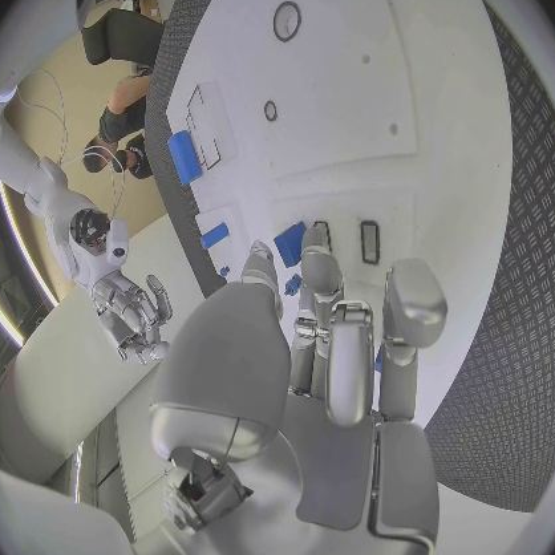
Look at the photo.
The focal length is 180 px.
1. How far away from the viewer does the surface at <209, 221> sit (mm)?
263 millimetres.
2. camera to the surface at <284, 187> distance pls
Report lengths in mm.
136 millimetres.
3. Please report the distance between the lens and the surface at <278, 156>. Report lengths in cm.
12.3 centimetres.
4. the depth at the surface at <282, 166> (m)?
0.124 metres.
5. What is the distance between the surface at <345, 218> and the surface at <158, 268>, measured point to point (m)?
1.572 metres.
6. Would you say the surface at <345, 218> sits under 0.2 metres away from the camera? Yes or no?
Yes.
